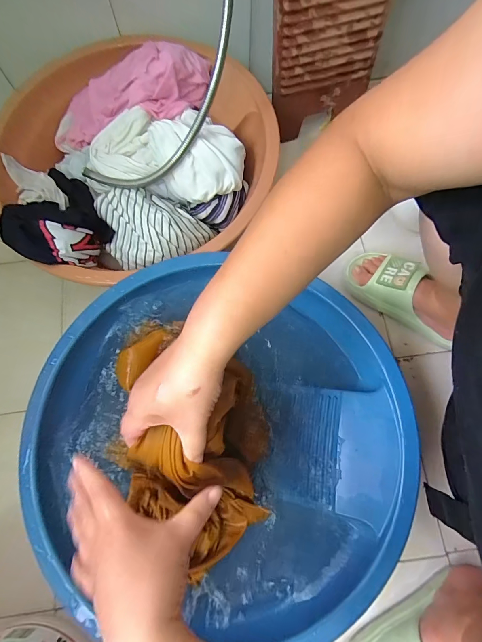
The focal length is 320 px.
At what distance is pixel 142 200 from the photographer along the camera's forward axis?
0.52 metres

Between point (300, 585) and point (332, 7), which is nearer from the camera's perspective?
point (300, 585)

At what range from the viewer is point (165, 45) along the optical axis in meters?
0.55

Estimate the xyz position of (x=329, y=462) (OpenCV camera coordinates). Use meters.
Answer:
(0.116, 0.186, 0.427)

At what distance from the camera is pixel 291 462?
1.408 feet

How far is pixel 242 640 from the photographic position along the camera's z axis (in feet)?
1.18

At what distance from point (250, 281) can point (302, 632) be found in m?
0.40

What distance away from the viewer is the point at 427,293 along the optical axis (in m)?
0.52

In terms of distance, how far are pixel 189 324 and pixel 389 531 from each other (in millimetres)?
356

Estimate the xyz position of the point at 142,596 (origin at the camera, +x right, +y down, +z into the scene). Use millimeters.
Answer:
(-64, 181, 212)

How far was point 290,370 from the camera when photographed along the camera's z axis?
46.9 centimetres

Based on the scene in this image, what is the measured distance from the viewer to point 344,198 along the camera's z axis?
23.4 cm

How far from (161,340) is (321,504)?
1.010ft

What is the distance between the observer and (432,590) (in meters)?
0.47

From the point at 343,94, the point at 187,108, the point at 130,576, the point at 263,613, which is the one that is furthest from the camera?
the point at 343,94

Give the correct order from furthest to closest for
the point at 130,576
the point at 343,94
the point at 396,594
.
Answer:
the point at 343,94 → the point at 396,594 → the point at 130,576

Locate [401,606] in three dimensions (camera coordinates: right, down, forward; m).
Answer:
(0.232, 0.414, 0.469)

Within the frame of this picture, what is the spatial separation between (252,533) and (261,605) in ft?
0.24

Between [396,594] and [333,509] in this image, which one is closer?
[333,509]

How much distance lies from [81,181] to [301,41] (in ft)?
1.48

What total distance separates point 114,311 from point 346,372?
0.35m

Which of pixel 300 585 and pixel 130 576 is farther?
pixel 300 585

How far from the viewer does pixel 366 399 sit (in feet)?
1.44
